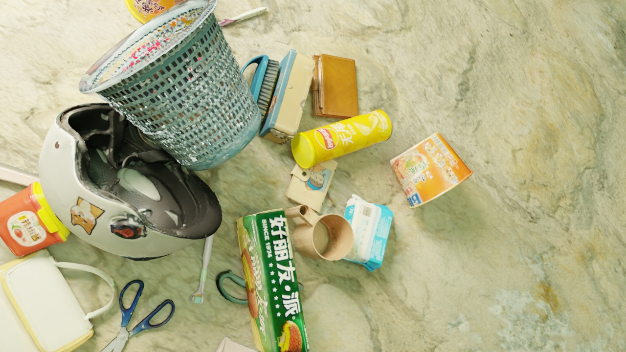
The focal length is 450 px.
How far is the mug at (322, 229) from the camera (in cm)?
83.9
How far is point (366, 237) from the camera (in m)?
0.873
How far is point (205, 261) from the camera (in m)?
0.790
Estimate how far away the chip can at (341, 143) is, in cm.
89.8
